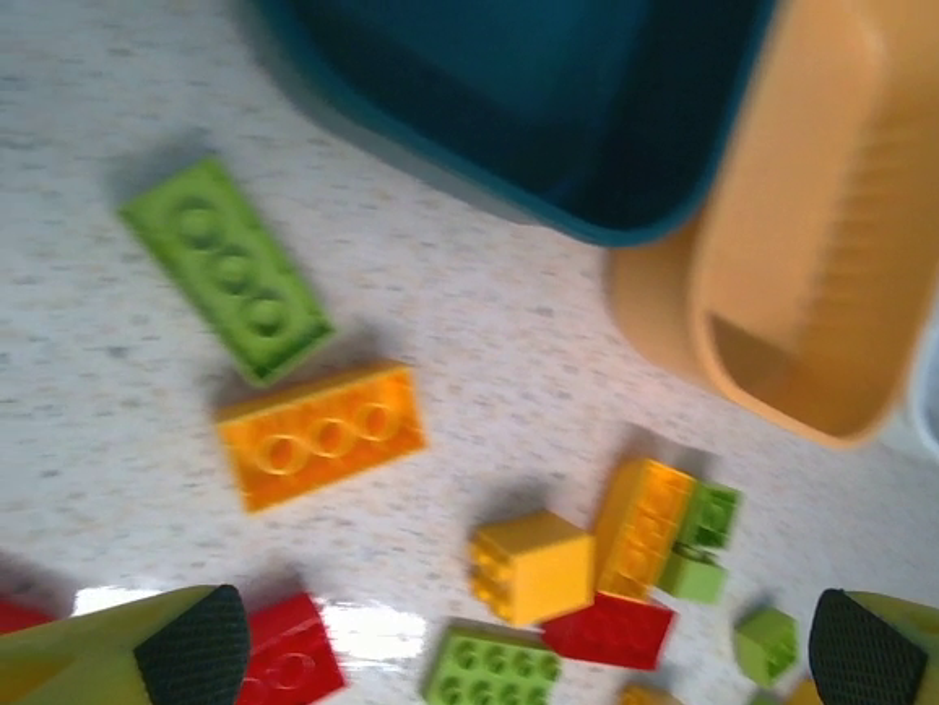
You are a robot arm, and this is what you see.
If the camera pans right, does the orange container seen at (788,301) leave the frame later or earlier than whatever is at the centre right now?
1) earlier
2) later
2) later
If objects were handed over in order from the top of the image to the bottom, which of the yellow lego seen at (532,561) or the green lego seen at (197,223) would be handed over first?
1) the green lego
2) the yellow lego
1) the green lego
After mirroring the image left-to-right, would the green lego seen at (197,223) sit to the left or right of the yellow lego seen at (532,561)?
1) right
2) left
1) right
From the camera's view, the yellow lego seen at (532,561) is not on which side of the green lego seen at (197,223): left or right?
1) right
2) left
2) left
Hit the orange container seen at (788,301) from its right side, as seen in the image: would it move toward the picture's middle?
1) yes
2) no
1) yes
